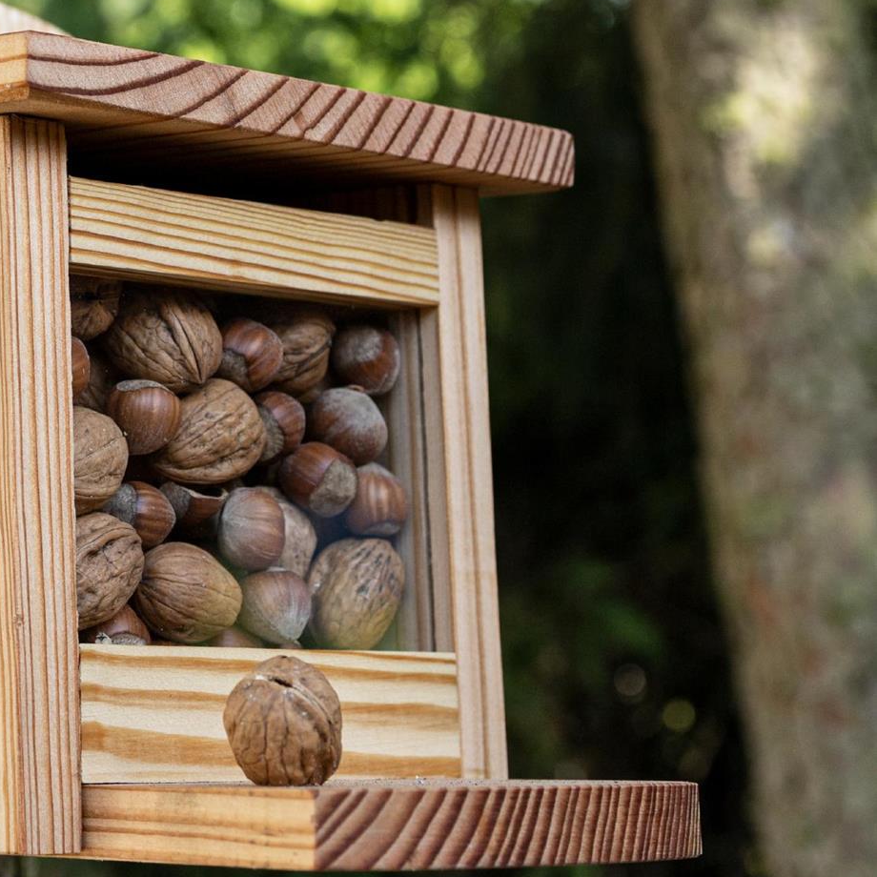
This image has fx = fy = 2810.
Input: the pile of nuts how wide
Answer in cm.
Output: It measures about 12.3 cm.
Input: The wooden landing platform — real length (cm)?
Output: Around 16.5 cm long.
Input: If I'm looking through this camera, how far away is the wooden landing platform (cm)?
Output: 74.3 cm, roughly.
